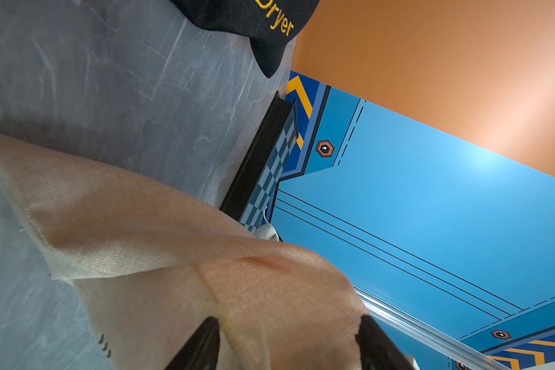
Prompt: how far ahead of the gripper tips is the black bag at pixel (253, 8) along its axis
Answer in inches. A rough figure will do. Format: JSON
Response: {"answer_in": 6}

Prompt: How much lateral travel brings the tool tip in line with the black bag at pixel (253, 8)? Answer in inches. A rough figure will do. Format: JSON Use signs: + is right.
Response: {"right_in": -1}

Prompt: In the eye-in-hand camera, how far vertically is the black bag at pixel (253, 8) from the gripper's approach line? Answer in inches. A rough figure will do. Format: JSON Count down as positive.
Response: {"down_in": -5}

